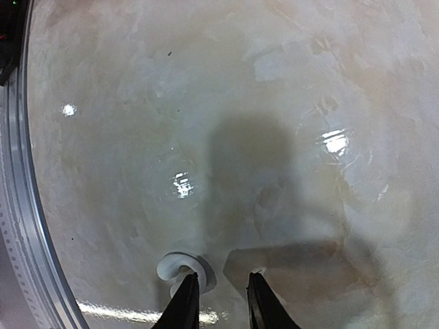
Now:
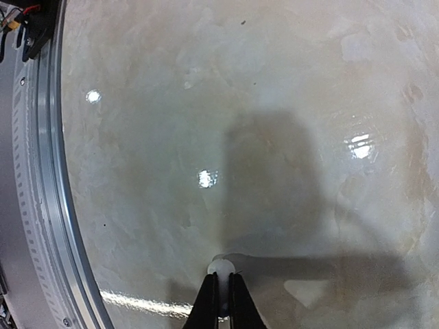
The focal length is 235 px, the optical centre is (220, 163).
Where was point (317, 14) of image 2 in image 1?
[234, 38]
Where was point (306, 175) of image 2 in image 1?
[225, 189]
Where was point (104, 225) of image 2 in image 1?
[72, 238]
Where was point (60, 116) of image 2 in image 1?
[28, 142]
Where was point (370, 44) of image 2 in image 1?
[283, 62]
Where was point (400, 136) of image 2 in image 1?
[313, 148]
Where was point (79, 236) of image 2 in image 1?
[53, 250]
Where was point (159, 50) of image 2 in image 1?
[104, 82]
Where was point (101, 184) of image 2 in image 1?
[66, 202]
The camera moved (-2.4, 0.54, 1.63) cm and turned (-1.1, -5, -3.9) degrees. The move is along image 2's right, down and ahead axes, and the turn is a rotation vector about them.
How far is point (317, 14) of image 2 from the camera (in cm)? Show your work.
In image 1: (234, 38)
Lens distortion: too large to triangulate
Depth ≈ 8.5 cm
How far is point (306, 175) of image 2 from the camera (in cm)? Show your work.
In image 1: (225, 189)
Lens distortion: too large to triangulate
Depth ≈ 9.1 cm
